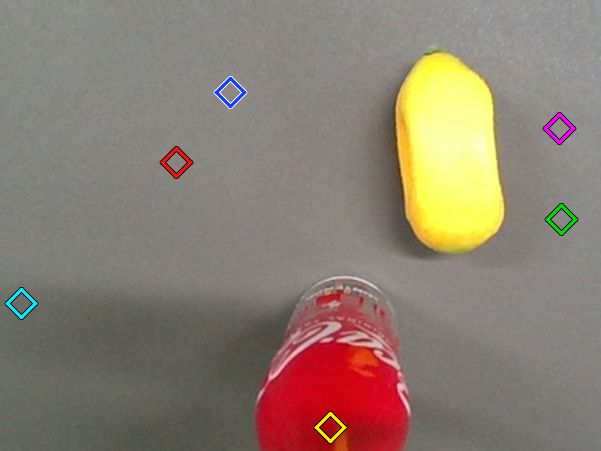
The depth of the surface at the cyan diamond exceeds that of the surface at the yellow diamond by one hundred fifty-four millimetres.
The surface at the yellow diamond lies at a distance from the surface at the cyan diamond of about two hundred fourteen millimetres.
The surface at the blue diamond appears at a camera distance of three hundred millimetres.
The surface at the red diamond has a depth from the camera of three hundred seven millimetres.
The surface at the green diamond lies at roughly two hundred ninety-four millimetres from the camera.
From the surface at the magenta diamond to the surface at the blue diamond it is one hundred fifty-six millimetres.
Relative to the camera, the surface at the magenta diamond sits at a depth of two hundred eighty-nine millimetres.
